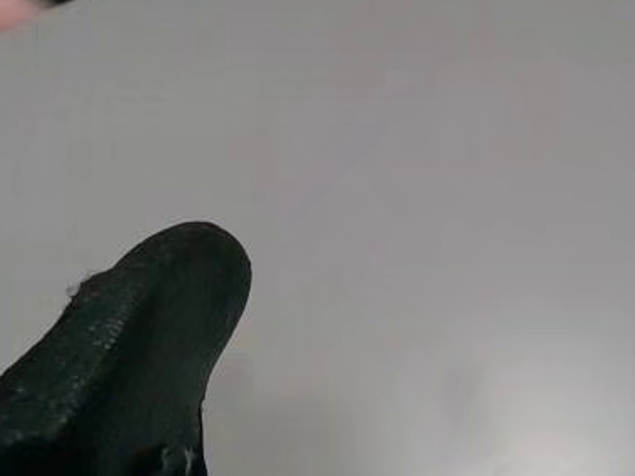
**Question:** Compute the depth of the point at (126, 299) in camera coordinates. Measure in cm. Roughly is fine.
**Answer:** Roughly 8 centimetres

**Question:** Estimate the camera's range to the point at (189, 381). Measure in cm. Roughly is fine.
**Answer:** Roughly 8 centimetres

**Question:** Please report the distance between the lens and the point at (137, 304). Measure in cm. Roughly is fine.
**Answer:** Roughly 7 centimetres

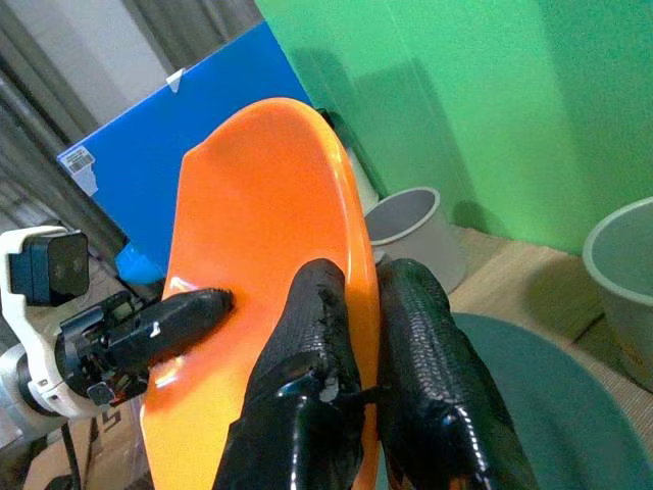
**Question:** Compute the depth of the point at (318, 79) in camera coordinates. Measure in cm. Roughly is fine.
**Answer:** Roughly 54 centimetres

**Question:** Estimate the camera's range to the point at (591, 460). Measure in cm. Roughly is fine.
**Answer:** Roughly 20 centimetres

**Question:** Please report the distance between the lens and the point at (394, 436). Measure in cm. Roughly is fine.
**Answer:** Roughly 6 centimetres

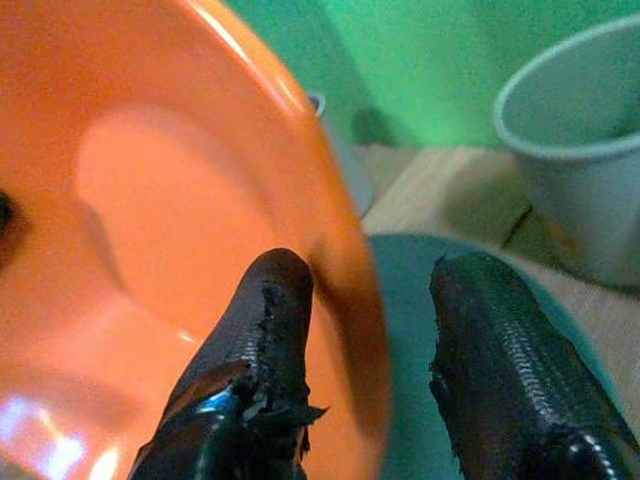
**Question:** Compute the depth of the point at (388, 90) in camera coordinates. Measure in cm. Roughly is fine.
**Answer:** Roughly 36 centimetres

**Question:** Estimate the camera's range to the point at (434, 62). Measure in cm. Roughly is fine.
**Answer:** Roughly 30 centimetres

**Question:** Please report the distance between the lens and the point at (96, 372). Measure in cm. Roughly is fine.
**Answer:** Roughly 21 centimetres

